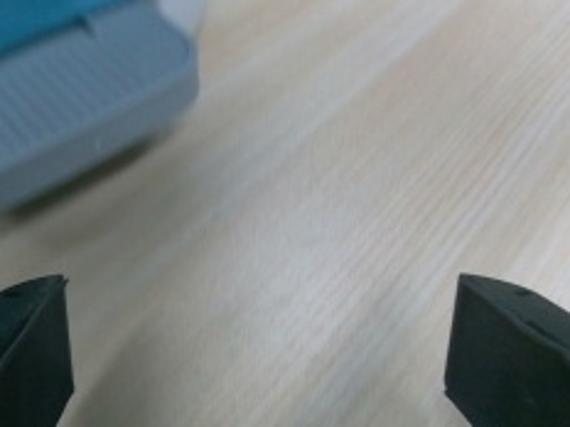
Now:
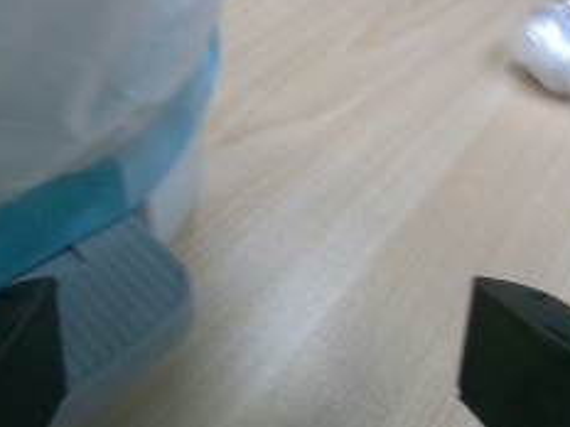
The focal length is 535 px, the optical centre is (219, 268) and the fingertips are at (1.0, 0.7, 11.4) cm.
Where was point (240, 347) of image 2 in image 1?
[236, 148]
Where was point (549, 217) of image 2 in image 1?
[546, 56]
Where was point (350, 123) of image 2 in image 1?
out of view
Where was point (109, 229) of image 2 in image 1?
[119, 12]
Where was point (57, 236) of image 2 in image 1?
out of view
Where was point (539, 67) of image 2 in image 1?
out of view
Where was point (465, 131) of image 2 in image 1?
out of view
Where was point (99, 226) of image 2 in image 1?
[110, 1]
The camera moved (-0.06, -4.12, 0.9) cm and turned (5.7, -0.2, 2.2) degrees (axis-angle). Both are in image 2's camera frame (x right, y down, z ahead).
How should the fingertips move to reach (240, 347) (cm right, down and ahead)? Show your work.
In image 1: (236, 148)
Lens distortion: small
Without the rotation = (236, 148) rotated by (-5.7, 0.2, -2.2) degrees = (234, 202)
Parallax in y = 202 − 347 = -145 px
Pixels from centre = 202 − 268 = -66 px
Depth = (focal length × move down − pixels from centre × move ahead) ÷ parallax = (535 × (-4.12) − (-66) × 0.9) ÷ (-145) = (-2204.2 − (-59.4)) ÷ (-145) = -2144.8 ÷ (-145) = 14.8 cm
Right of the camera = (x − centre x) × depth ÷ focal length = (240 − 219) × 14.8 ÷ 535 = 0.6 cm
Down from the camera = (y − centre y) × depth ÷ focal length = (347 − 268) × 14.8 ÷ 535 = 2.2 cm
From the fingertips = (right, down, depth) − fingertips = (0.6, 2.2, 14.8) − (1.0, 0.7, 11.4) = (-0.4, 1.5, 3.4) cm
Between the fingers? no
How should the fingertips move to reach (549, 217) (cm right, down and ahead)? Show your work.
In image 1: (546, 56)
Lens distortion: small
Without the rotation = (546, 56) rotated by (-5.7, 0.2, -2.2) degrees = (530, 103)
Parallax in y = 103 − 217 = -114 px
Pixels from centre = 103 − 268 = -165 px
Depth = (focal length × move down − pixels from centre × move ahead) ÷ parallax = (535 × (-4.12) − (-165) × 0.9) ÷ (-114) = (-2204.2 − (-148.5)) ÷ (-114) = -2055.7 ÷ (-114) = 18.0 cm
Right of the camera = (x − centre x) × depth ÷ focal length = (549 − 219) × 18.0 ÷ 535 = 11.1 cm
Down from the camera = (y − centre y) × depth ÷ focal length = (217 − 268) × 18.0 ÷ 535 = -1.7 cm
From the fingertips = (right, down, depth) − fingertips = (11.1, -1.7, 18.0) − (1.0, 0.7, 11.4) = (10.1, -2.4, 6.6) cm
Between the fingers? no
